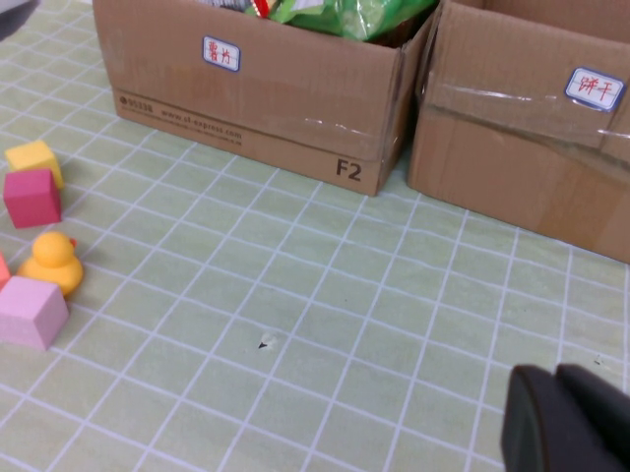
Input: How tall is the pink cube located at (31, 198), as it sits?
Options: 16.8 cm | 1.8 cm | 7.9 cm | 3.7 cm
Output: 3.7 cm
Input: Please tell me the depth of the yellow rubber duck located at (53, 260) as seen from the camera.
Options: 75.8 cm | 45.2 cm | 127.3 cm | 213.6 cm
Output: 45.2 cm
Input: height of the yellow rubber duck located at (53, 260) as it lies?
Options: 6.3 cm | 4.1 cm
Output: 4.1 cm
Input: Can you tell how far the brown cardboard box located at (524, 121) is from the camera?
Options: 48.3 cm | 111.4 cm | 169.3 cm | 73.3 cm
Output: 48.3 cm
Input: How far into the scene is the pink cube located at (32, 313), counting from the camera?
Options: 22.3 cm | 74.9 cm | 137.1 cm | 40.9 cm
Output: 40.9 cm
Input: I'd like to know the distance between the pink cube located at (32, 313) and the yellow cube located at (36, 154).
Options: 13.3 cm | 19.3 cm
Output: 19.3 cm
